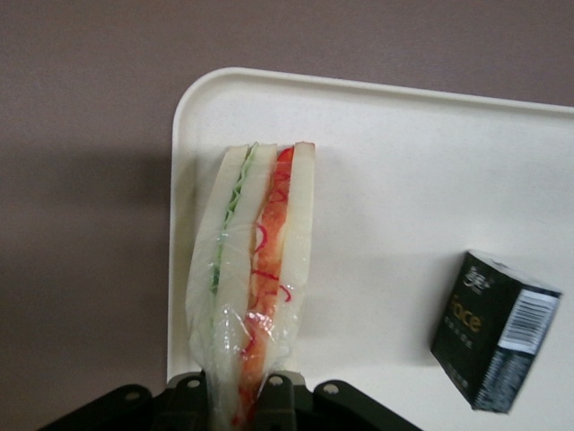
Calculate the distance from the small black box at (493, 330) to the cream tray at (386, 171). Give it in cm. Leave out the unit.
10.3
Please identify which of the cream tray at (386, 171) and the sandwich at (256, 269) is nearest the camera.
sandwich
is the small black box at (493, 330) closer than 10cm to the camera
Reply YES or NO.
NO
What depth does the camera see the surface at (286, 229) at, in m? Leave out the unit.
0.142
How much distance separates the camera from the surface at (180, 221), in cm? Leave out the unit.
20.6
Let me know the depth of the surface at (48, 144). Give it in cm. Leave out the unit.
19.7
